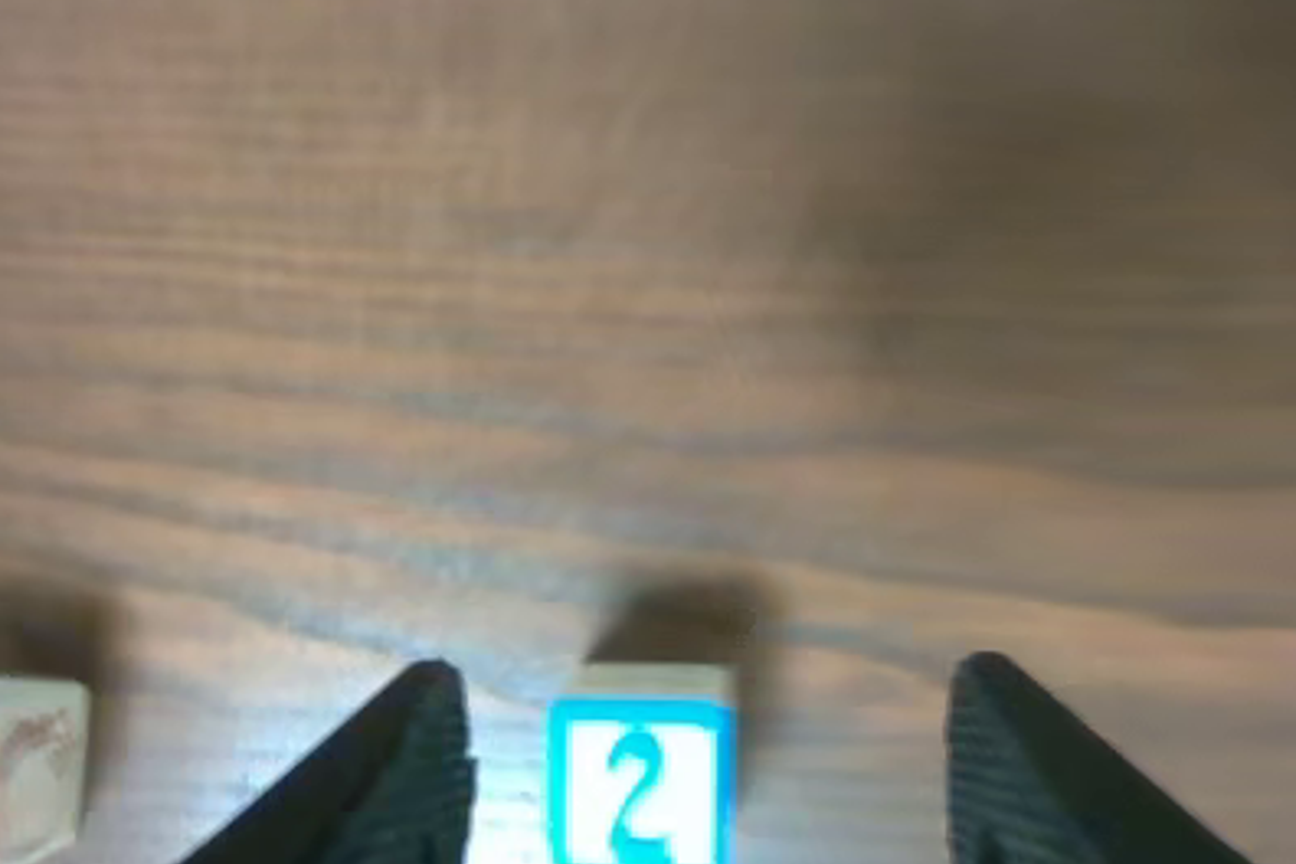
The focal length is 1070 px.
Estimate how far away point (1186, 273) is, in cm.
20.7
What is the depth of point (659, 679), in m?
0.189
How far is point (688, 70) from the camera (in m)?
0.218
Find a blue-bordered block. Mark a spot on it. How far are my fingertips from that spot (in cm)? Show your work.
Where the fingertips would meet: at (691, 738), depth ≈ 9.5 cm
Blue-bordered block: at (643, 724), depth ≈ 17.3 cm
Ahead = object depth - fingertip depth = 17.3 - 9.5 = 7.8 cm
Right of the fingertips ≈ -0.8 cm
Down from the fingertips ≈ 2.7 cm
Total distance = sqrt(ahead^2 + right^2 + down^2) = sqrt(7.8^2 + (-0.8)^2 + 2.7^2) = 8.3 cm
